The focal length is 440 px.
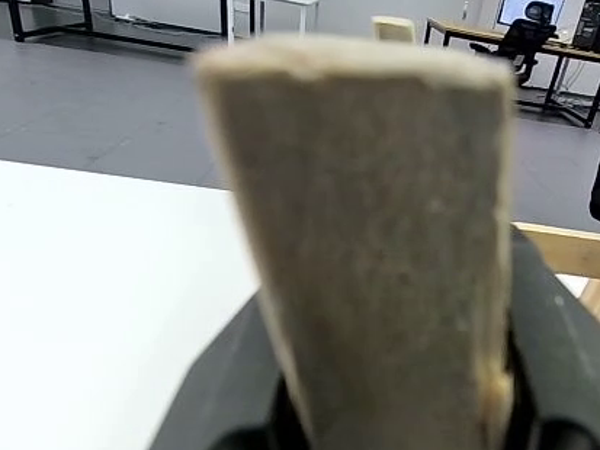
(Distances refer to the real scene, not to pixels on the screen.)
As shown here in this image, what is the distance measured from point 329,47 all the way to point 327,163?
0.041 ft

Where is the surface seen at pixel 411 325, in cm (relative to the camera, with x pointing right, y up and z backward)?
(1.4, -1.3, -5.4)

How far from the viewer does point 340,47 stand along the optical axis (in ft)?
0.15

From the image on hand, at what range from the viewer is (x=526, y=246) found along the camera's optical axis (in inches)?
2.77

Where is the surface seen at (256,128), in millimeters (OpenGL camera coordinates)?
(-4, 10, -48)

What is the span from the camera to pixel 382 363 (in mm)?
56

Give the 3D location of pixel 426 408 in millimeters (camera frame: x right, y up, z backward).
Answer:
(17, -25, -57)

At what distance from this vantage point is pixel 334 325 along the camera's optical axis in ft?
0.18

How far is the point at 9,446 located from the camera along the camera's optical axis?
25.5 cm

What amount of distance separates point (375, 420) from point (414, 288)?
20mm

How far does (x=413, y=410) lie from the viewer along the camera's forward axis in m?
0.06

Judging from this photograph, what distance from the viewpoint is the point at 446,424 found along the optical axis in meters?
0.06

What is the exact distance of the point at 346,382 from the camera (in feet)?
0.19

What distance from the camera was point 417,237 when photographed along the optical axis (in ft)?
0.17
